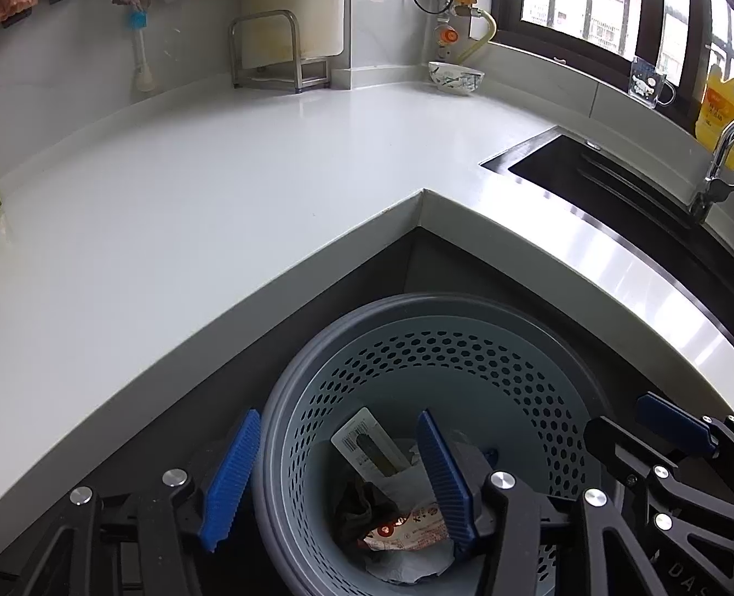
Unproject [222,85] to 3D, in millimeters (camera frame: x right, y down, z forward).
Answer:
(-296, -467, 568)

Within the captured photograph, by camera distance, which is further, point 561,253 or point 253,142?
point 253,142

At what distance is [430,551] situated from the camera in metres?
0.26

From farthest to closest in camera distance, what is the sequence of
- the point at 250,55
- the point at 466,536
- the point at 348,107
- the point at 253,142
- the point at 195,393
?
the point at 250,55, the point at 348,107, the point at 253,142, the point at 195,393, the point at 466,536

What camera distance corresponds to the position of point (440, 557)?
0.26 meters

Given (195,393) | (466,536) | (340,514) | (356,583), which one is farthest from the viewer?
(340,514)

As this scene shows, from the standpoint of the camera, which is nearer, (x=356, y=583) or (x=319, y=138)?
(x=356, y=583)

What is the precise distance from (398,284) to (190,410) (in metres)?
0.23

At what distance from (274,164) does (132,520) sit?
0.937ft

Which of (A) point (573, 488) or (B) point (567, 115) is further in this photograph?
(B) point (567, 115)

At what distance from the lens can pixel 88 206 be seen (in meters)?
0.24

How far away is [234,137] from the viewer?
1.102ft

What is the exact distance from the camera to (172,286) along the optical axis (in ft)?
0.55

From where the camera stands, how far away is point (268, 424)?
7.32 inches

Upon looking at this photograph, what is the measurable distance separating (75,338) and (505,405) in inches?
14.28

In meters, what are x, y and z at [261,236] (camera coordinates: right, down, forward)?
(-0.065, -0.039, 0.200)

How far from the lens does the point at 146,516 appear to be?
50 mm

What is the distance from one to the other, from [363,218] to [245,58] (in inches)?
23.63

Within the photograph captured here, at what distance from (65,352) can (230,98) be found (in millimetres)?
561

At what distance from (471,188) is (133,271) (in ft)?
0.86

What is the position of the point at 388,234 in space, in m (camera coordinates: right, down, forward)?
(0.016, -0.048, 0.250)

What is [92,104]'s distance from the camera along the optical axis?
376 millimetres

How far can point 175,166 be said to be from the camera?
0.29 meters
